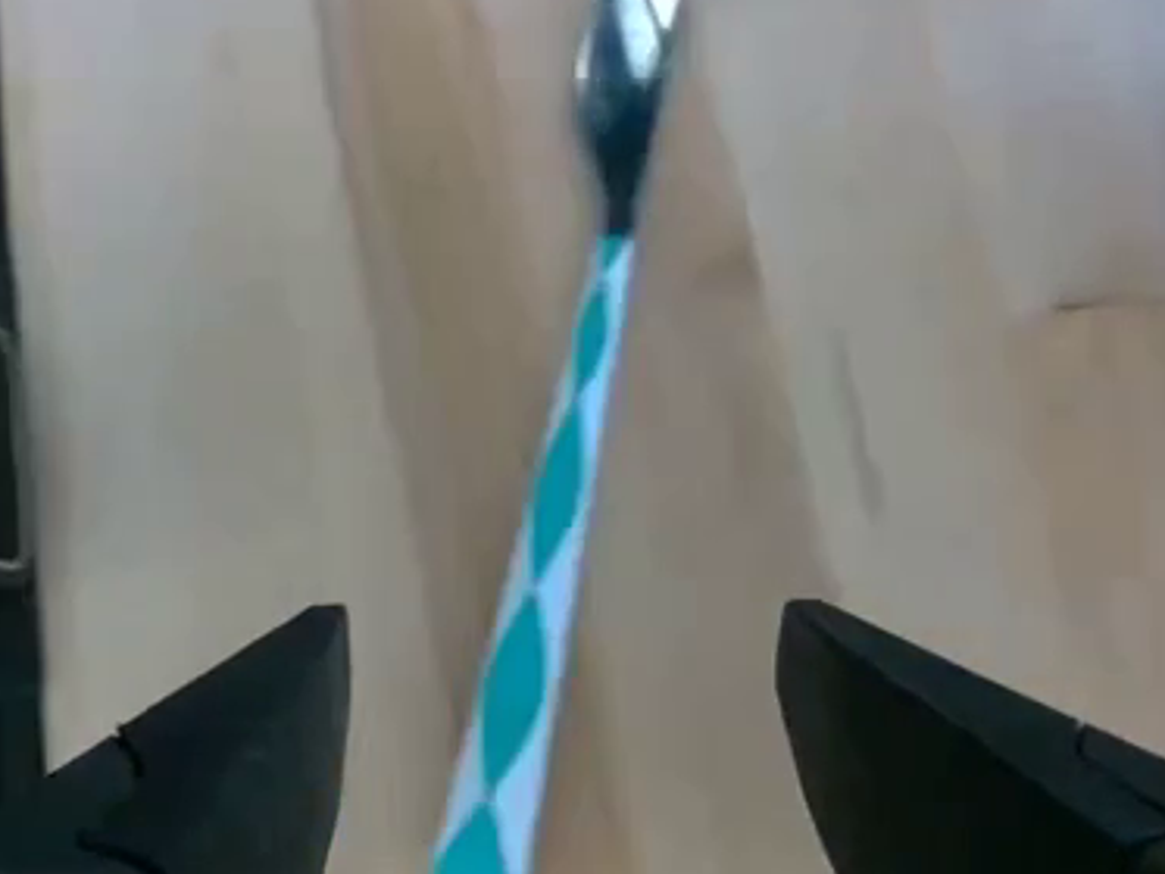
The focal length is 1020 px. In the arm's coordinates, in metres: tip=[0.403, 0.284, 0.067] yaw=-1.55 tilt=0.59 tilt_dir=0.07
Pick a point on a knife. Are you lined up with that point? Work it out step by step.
Knife: at (554, 522)
Going straight down, the gripper lands at: (567, 679)
Gap right in the image ≈ -0.002 m
Gap up in the image ≈ 0.027 m
Image right, in the arm's axes = (cos(yaw), sin(yaw)) = (cos(-1.55), sin(-1.55)) = (0.021, -1.000)
Image up, in the arm's axes = (-sin(yaw), cos(yaw)) = (1.000, 0.021)
Move = gap right * image right + gap up * image up = -0.002 * (0.021, -1.000) + 0.027 * (1.000, 0.021) = (0.027, 0.003) m
New position = tip + move = (0.403, 0.284) + (0.027, 0.003) = (0.430, 0.287) m
Distance to move = sqrt(0.027^2 + 0.003^2) = 0.027 m
Lined up (within 0.02 m)? 0.027 >= 0.02, so no
